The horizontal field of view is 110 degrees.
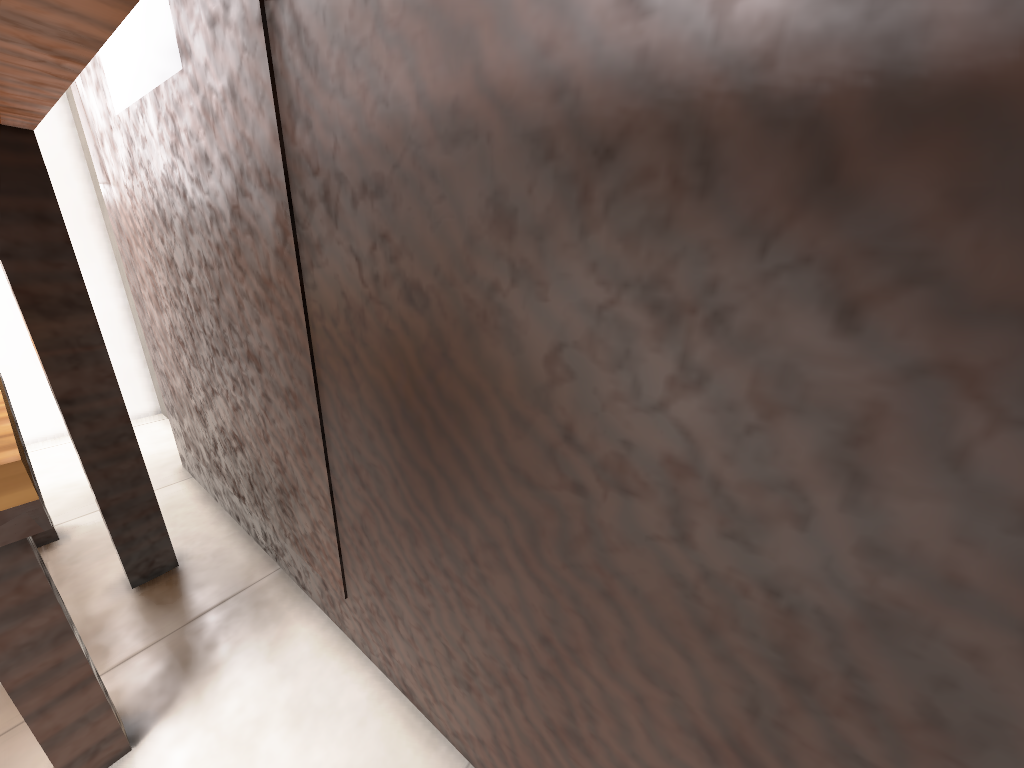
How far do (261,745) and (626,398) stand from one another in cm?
77.9

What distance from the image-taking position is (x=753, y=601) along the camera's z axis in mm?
248

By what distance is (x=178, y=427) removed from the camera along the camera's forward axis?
1.130m

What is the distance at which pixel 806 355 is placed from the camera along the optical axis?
19.8cm

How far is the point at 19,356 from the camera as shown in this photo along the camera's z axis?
126.5 cm

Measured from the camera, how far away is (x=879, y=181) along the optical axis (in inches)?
6.59

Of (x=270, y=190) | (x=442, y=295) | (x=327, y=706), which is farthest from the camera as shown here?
(x=327, y=706)

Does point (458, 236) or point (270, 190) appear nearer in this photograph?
point (458, 236)

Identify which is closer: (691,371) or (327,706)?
(691,371)

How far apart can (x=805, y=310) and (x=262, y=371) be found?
28.69 inches

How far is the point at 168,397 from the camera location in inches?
43.59

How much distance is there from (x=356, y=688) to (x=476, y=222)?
0.788 meters

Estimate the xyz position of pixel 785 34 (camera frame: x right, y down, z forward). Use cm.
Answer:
(13.0, -16.7, 17.3)

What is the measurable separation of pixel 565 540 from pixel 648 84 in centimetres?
33.9

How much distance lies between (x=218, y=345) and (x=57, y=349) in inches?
9.12

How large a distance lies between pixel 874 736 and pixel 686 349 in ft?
0.874

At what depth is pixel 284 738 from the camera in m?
0.569

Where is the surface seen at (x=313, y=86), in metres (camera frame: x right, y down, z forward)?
(-0.206, -0.308, 0.376)

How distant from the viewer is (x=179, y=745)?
555mm

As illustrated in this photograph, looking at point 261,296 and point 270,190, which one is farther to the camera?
point 261,296

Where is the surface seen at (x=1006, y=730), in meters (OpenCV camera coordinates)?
(0.258, 0.181, 0.189)

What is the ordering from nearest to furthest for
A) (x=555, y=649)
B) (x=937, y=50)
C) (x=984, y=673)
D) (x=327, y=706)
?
(x=937, y=50)
(x=984, y=673)
(x=555, y=649)
(x=327, y=706)

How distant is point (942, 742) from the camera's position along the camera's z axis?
0.206 metres
